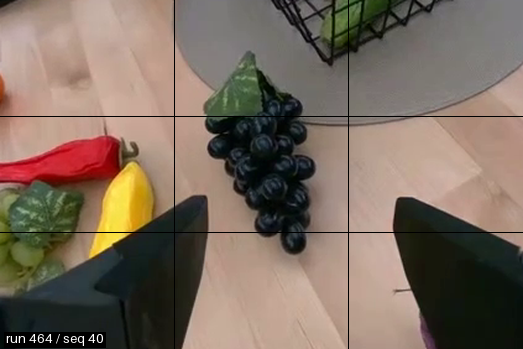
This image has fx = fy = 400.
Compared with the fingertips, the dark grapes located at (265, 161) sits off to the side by 0.4 in left.
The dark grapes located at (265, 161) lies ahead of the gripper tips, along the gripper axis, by 5.5 in.
